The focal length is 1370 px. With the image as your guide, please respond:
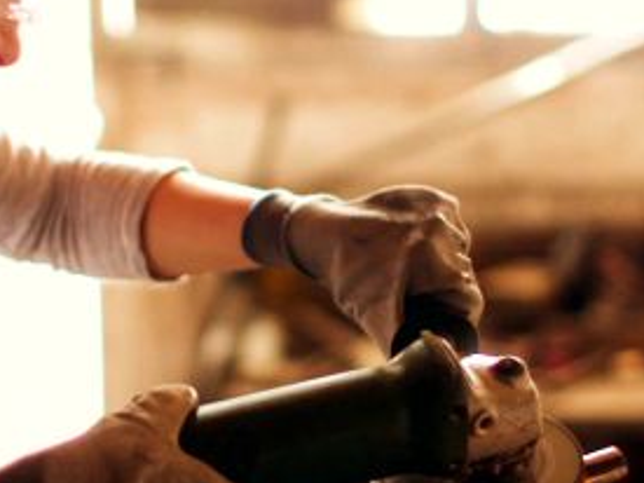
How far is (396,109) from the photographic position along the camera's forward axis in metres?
3.76

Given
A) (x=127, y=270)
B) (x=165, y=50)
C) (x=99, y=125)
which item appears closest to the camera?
(x=127, y=270)

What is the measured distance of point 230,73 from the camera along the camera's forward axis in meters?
3.80

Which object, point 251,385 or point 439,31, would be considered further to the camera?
point 439,31

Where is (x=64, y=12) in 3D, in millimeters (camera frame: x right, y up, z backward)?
(-493, 437, -2601)

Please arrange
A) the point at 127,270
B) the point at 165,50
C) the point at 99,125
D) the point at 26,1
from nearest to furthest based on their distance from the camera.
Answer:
the point at 26,1 → the point at 127,270 → the point at 99,125 → the point at 165,50

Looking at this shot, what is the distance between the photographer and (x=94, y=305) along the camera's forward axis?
2.92 meters

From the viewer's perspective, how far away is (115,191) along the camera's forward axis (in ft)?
4.40

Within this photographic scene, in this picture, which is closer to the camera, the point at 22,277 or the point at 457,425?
the point at 457,425

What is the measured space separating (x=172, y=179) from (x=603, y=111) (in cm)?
257

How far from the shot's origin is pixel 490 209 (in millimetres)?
3779

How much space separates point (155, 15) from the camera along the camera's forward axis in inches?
148

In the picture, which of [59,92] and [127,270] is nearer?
[127,270]

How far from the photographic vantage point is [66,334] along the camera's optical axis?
2698 millimetres

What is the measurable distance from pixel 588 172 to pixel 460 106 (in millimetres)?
753

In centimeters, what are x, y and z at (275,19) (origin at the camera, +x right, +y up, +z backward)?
(-13, 61, -377)

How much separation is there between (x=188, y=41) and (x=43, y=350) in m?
1.42

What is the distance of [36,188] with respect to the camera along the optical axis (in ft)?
4.39

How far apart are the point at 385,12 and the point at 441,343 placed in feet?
9.78

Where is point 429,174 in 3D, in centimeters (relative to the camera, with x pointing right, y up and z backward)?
(29, 18, -378)

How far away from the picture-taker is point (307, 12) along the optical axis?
377 cm

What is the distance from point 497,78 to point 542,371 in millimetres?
911

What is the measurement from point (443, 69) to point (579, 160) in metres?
0.44
